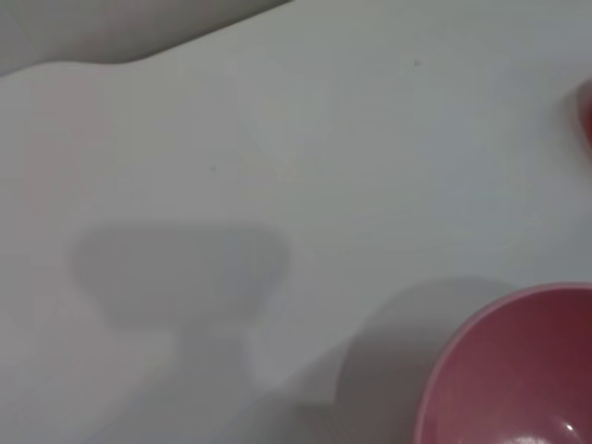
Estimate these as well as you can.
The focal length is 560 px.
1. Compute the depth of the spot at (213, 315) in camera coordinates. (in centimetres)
27.1 cm
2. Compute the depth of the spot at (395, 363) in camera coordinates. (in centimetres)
26.9 cm
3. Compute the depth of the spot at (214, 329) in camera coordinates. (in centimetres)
26.8 cm
